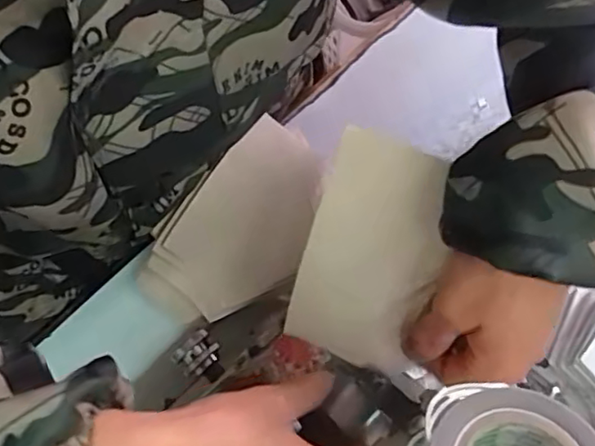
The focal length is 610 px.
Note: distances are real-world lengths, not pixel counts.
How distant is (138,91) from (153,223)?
151mm

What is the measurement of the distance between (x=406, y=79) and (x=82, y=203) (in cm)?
35.0

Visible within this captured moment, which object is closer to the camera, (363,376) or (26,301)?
(363,376)

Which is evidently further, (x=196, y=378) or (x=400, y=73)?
(x=400, y=73)

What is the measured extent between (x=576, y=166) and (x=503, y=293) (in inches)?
2.71

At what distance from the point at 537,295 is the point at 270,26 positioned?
0.219m

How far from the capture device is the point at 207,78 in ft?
1.188

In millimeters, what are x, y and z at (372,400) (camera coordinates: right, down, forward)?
(46, 109, 371)

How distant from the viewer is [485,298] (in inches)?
11.70

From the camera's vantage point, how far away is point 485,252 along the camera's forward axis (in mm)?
286

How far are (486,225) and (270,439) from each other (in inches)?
5.68

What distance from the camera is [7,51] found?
10.05 inches

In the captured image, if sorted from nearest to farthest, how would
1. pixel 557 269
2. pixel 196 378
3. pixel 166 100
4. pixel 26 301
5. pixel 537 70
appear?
1. pixel 557 269
2. pixel 537 70
3. pixel 166 100
4. pixel 196 378
5. pixel 26 301

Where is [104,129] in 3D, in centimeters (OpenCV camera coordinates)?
(-10.9, -5.3, 34.3)

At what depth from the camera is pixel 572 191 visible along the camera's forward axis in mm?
274

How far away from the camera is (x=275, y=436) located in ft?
0.953

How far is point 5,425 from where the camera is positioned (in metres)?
0.235

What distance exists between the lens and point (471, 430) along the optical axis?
0.188 meters

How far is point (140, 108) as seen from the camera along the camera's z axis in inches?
13.78

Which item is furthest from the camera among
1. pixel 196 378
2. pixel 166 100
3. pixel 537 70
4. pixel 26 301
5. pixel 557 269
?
pixel 26 301

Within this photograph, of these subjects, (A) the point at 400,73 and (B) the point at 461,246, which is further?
(A) the point at 400,73

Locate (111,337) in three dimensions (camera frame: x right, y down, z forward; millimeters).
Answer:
(-162, 100, 530)

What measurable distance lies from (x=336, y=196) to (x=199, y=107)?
0.332ft
